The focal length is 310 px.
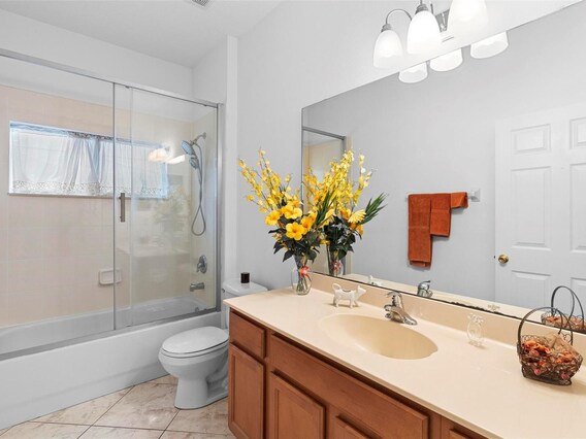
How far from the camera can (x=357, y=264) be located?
5.37 feet

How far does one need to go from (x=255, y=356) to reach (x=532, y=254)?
1165 millimetres

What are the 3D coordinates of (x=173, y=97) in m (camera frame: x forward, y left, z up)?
(2.54, 0.96, 0.99)

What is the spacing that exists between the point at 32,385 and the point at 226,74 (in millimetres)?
2579

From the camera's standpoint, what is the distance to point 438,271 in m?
1.29

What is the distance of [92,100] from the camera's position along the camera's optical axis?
2718 mm

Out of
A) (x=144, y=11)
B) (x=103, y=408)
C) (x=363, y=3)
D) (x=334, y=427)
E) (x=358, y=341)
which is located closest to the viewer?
(x=334, y=427)

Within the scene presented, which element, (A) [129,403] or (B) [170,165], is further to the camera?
(B) [170,165]

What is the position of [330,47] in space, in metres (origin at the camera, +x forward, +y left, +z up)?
(1.81, -0.22, 1.01)

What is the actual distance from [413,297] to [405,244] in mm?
240

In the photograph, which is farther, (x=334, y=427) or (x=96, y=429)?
(x=96, y=429)

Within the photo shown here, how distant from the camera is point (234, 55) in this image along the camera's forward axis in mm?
2711

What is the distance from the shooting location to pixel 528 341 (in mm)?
807

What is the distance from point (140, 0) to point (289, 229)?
208cm

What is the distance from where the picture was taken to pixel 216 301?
274cm

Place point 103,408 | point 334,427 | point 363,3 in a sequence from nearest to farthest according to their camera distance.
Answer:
1. point 334,427
2. point 363,3
3. point 103,408

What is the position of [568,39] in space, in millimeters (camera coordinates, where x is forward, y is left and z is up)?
(950, -881, 574)

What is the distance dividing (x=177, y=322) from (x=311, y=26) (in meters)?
2.35

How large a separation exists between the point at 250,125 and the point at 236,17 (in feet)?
2.67

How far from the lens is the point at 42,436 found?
1759 mm

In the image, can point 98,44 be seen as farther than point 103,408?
Yes

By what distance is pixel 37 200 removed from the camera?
8.26ft

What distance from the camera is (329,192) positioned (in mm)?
1599
